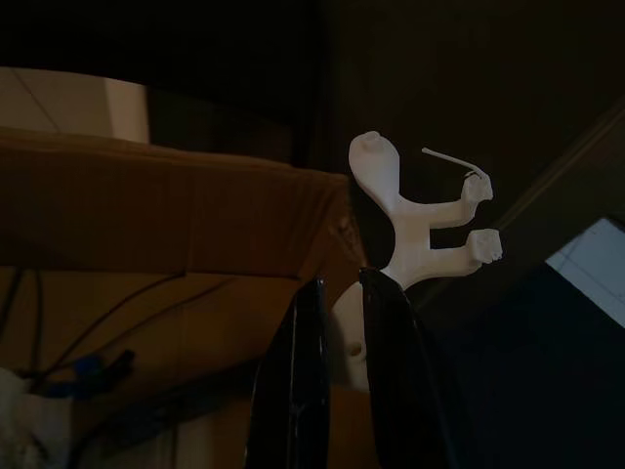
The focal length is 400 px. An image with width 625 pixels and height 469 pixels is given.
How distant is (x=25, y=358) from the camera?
342 mm

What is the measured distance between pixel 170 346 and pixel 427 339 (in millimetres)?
356

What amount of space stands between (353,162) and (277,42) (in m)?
0.33

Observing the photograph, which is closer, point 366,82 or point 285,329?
point 285,329

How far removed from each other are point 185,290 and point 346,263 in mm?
191

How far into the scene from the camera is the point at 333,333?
0.332ft

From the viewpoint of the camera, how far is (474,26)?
32.3 cm

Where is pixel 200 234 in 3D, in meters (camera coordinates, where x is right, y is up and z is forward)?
(-0.110, -0.005, 0.387)

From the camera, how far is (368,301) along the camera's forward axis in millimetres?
93

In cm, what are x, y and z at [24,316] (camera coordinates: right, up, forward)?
(-26.6, -7.9, 36.2)

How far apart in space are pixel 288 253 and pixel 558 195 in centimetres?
26.0

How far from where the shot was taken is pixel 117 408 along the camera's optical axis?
0.33 meters

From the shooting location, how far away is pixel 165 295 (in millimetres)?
411

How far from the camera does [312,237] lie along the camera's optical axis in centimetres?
41.0

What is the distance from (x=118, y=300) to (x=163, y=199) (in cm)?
12.9

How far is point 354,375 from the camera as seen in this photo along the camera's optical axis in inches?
3.76

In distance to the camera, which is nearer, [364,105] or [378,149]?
[378,149]

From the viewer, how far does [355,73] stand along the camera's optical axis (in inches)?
16.83

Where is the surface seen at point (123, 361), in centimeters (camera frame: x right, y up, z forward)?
(-17.2, -11.9, 35.7)

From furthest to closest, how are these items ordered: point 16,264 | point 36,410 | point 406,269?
point 16,264, point 36,410, point 406,269

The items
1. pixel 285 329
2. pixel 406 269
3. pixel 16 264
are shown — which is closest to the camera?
pixel 285 329

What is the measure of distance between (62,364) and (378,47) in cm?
41.7

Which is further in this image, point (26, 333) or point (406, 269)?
point (26, 333)
